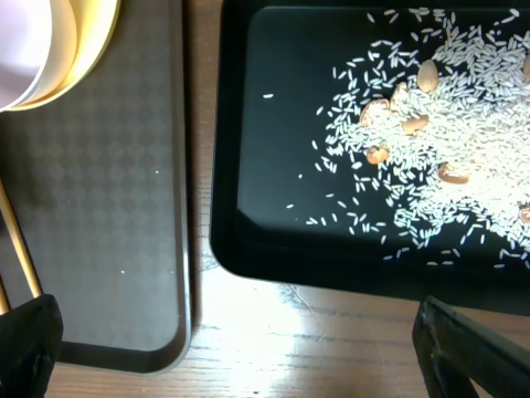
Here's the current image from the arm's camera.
For a straight-on approach to the black tray seen at column 288, row 38, shift the end effector 4 centimeters right and 7 centimeters up.
The axial distance from the jaws to the black tray seen at column 288, row 38 is 19 centimeters.
